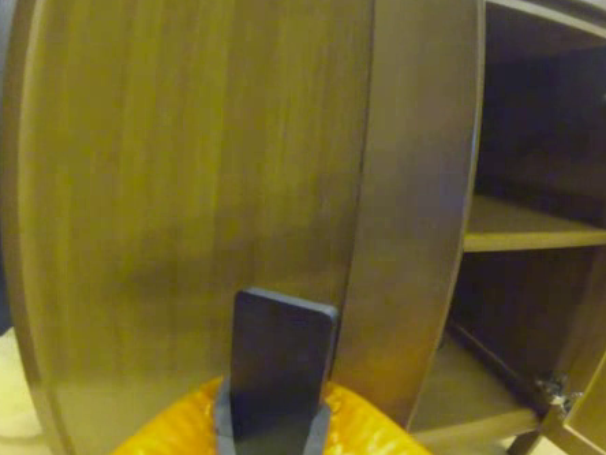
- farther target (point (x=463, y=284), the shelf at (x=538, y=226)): point (x=463, y=284)
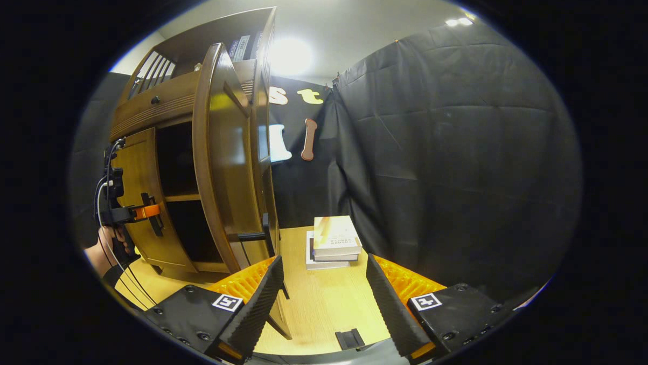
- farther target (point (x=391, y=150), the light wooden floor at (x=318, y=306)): point (x=391, y=150)
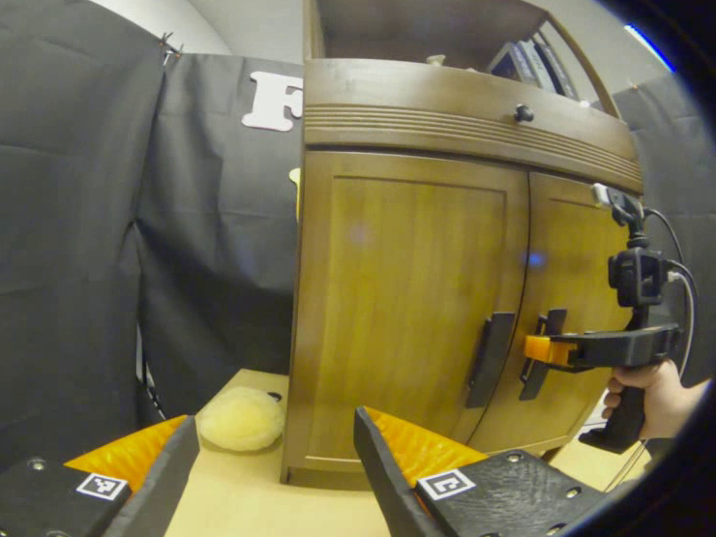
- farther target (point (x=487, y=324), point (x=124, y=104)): point (x=124, y=104)
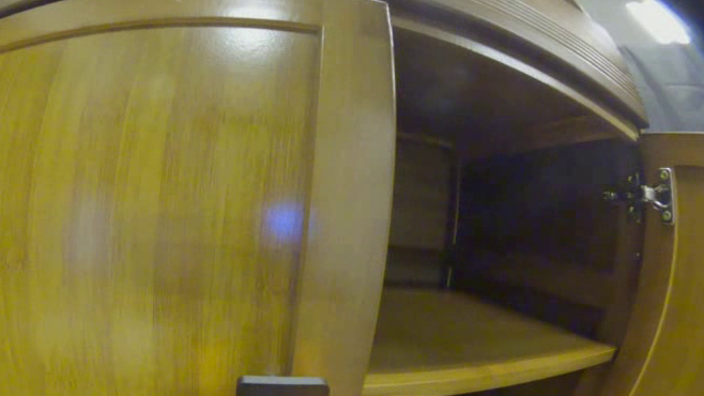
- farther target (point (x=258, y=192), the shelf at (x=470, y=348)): the shelf at (x=470, y=348)
